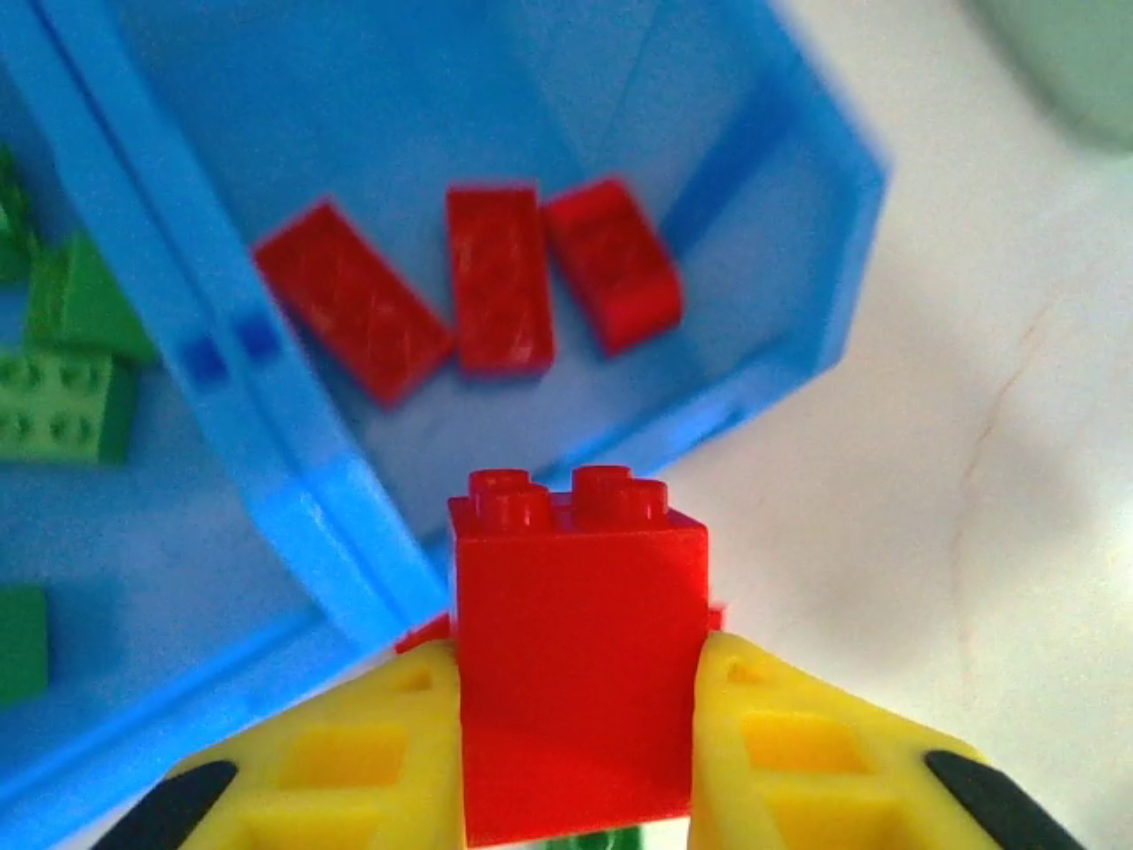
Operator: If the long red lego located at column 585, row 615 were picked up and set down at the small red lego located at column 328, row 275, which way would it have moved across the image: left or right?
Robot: left
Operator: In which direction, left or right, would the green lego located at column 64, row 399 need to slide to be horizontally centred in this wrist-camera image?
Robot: right
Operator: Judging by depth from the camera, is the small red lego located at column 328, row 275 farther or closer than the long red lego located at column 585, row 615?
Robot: farther
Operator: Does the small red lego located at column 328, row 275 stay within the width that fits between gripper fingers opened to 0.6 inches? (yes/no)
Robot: No
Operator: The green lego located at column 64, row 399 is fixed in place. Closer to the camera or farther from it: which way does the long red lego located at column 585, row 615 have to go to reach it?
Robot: farther
